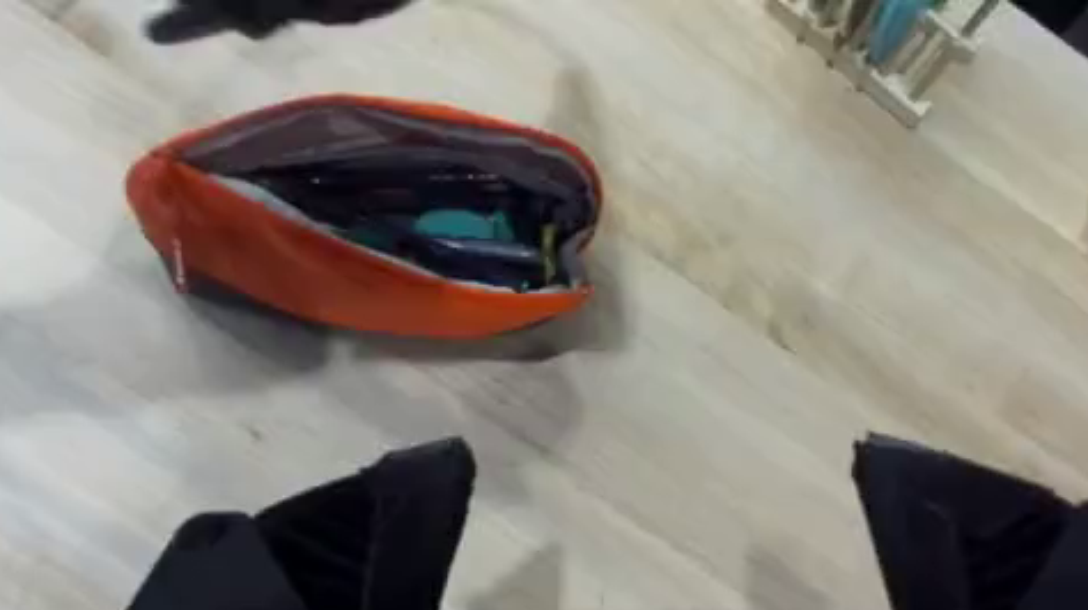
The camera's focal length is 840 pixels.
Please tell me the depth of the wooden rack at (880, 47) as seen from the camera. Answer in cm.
50.9

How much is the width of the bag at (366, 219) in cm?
11.3

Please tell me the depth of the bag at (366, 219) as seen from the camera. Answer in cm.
44.0

